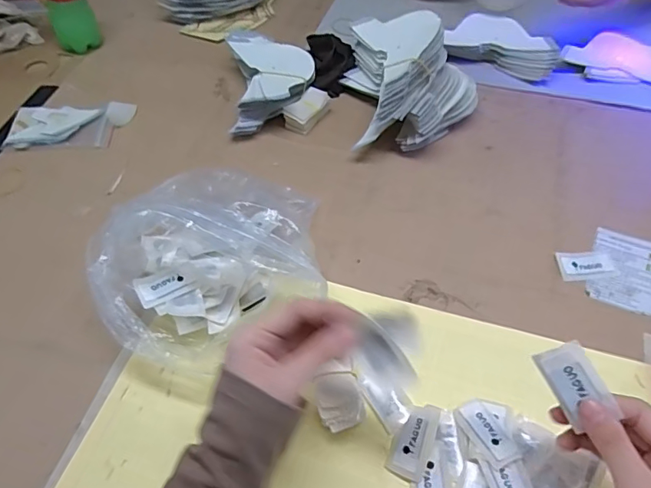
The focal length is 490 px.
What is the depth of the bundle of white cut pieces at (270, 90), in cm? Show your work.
Opposite edges: (248, 31), (248, 135)
True size ≈ 13.6 cm
Apparent size = 135 − 31 = 104 px
Depth = focal length × true size ÷ apparent size = 490 × 13.6 ÷ 104 = 64.1 cm
